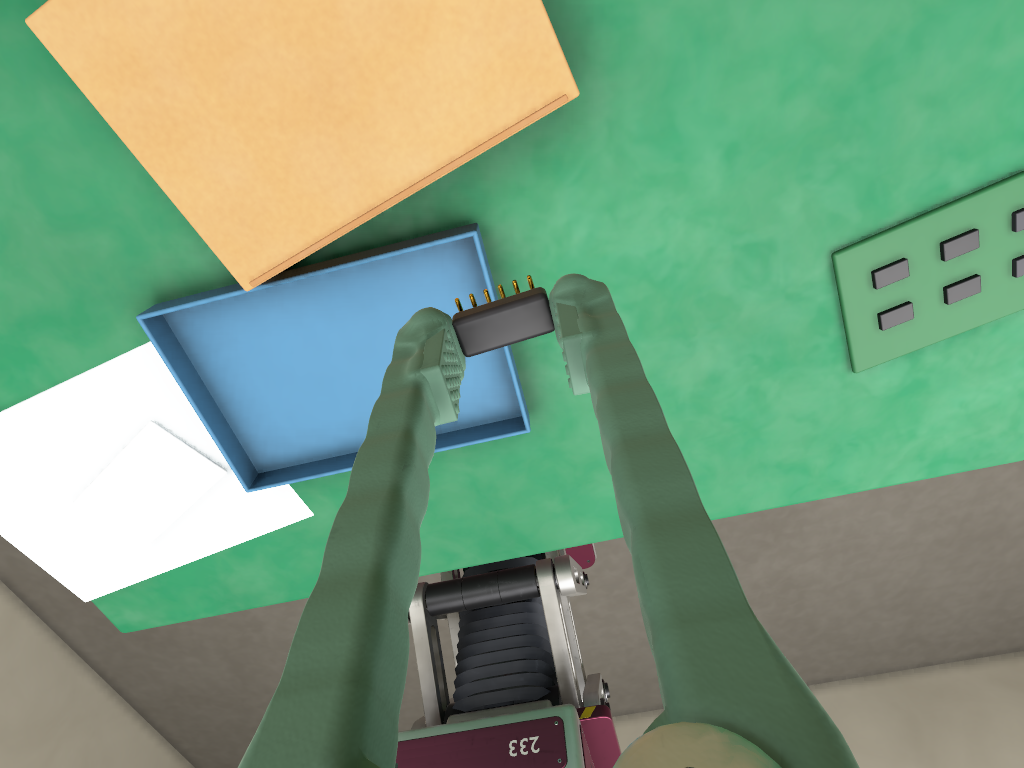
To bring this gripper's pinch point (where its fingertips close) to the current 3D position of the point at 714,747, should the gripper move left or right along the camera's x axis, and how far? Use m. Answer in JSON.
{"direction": "right", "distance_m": 0.021}

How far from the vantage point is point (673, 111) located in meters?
0.366

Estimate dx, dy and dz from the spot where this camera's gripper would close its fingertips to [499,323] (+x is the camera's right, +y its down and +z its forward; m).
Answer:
(-0.002, -0.001, -0.006)

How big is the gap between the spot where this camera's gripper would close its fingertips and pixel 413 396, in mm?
53

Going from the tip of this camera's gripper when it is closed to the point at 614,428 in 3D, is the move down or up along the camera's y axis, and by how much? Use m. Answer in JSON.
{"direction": "down", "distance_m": 0.026}

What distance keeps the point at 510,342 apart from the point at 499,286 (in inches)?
0.74

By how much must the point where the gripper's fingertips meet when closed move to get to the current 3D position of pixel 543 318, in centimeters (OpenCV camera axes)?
(1.2, -0.3, -0.6)

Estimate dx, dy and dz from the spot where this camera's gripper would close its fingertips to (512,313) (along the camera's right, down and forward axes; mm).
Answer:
(2, -4, -7)

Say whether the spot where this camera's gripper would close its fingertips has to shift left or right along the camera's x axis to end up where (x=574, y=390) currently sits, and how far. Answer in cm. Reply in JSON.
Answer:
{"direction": "right", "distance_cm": 1.9}

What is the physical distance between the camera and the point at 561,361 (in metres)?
0.458

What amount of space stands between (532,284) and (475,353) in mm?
29

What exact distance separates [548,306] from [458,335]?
30 mm

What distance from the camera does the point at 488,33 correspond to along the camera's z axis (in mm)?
300

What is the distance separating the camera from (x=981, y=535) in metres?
1.638

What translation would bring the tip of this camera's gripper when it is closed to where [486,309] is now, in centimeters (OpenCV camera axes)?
(-0.6, -0.6, -0.6)

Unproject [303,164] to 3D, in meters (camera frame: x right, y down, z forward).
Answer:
(-0.131, -0.138, 0.331)

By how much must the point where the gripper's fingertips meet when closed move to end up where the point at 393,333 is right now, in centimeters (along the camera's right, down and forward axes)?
(-9.7, -2.4, 26.4)

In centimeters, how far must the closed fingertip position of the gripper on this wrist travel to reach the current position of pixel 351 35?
23.8

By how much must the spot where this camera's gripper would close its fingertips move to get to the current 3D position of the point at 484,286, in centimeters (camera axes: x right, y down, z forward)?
(-2.0, -6.0, 24.7)

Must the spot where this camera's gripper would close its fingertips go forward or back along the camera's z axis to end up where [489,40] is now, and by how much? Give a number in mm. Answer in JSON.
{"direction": "forward", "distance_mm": 129}
